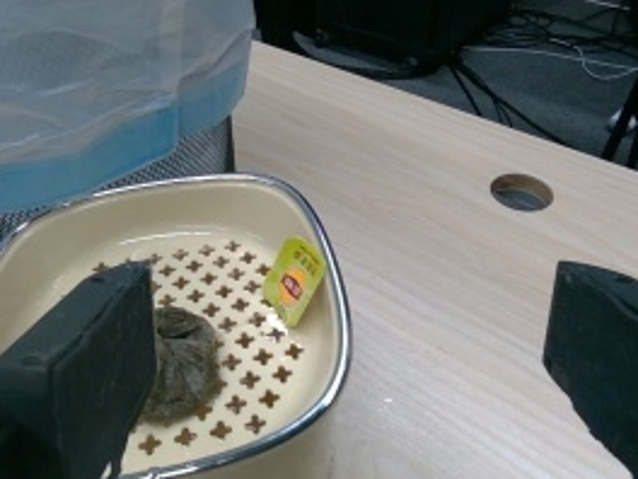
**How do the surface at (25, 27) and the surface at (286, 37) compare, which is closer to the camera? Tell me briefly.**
The surface at (25, 27).

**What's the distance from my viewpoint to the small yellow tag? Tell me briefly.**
Around 21.9cm.

